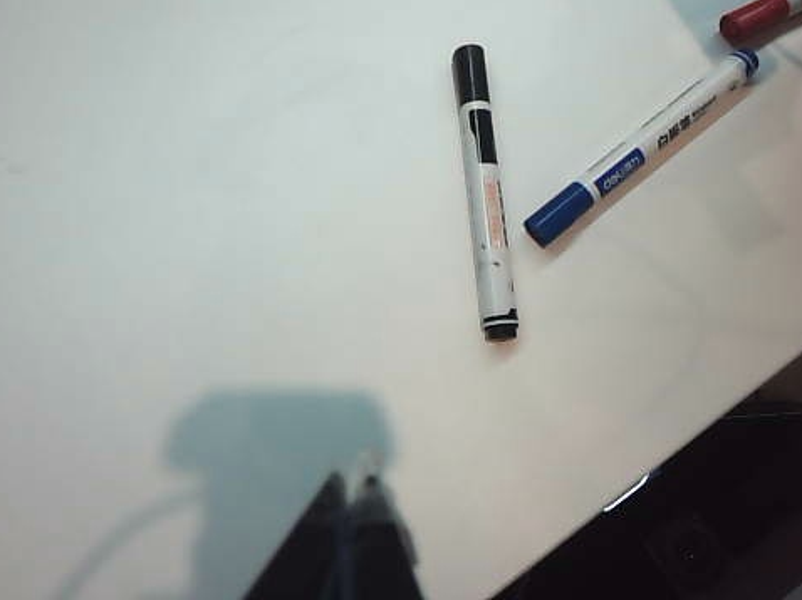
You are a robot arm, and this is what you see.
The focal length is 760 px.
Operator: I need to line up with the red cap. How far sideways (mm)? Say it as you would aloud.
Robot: right by one hundred seventy-eight millimetres
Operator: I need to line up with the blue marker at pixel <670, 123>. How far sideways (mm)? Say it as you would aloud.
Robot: right by one hundred twenty-three millimetres
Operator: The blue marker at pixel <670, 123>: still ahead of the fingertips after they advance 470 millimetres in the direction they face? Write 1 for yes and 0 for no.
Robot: 0
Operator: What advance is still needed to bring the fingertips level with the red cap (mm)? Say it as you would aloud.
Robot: three hundred eighteen millimetres
